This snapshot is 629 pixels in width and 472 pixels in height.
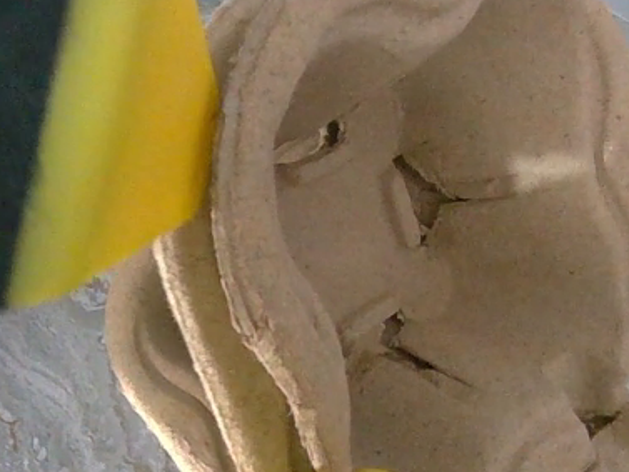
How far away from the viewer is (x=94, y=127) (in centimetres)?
4.8

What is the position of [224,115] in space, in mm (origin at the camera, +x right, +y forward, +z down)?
(-10, 76, -14)

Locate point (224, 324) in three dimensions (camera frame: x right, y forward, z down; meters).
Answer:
(-0.012, 0.087, 0.012)

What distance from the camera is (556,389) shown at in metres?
0.149

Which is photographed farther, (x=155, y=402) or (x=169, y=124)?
(x=155, y=402)

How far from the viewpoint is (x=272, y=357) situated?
81mm

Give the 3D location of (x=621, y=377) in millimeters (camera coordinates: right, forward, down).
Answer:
(74, 152, 34)

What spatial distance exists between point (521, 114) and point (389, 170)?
1.22 inches

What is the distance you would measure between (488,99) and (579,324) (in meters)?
0.058

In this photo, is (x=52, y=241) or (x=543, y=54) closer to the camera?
(x=52, y=241)

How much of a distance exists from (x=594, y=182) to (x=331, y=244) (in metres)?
0.058

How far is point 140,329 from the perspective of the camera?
157 millimetres

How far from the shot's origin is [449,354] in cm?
15.1

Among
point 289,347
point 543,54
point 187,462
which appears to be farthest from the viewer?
point 187,462

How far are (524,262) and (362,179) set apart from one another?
4.3 cm

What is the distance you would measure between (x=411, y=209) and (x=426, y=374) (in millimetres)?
38

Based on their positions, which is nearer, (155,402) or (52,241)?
(52,241)

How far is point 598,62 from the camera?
0.425 ft

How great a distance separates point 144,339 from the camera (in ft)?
0.514

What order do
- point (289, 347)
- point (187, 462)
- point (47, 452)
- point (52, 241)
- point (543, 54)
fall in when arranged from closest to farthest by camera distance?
1. point (52, 241)
2. point (289, 347)
3. point (543, 54)
4. point (187, 462)
5. point (47, 452)

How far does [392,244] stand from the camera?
0.153 meters

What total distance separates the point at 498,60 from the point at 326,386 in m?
0.076

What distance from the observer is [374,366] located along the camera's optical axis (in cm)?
14.8
